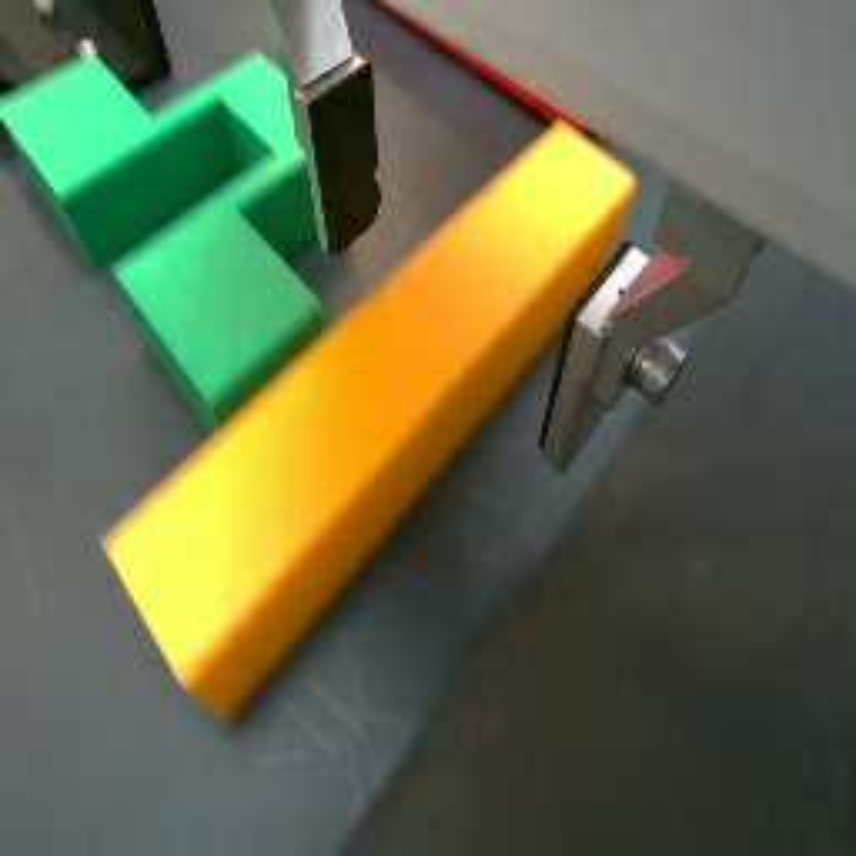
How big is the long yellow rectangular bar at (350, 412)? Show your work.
Physical size ≈ 19.8 cm
Opposite edges: (158, 642), (581, 138)
Size in pixels = √((581 - 158)² + (642 - 138)²) = 658 px
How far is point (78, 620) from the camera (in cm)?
16.0
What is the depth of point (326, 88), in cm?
13.6
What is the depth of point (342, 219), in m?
0.162
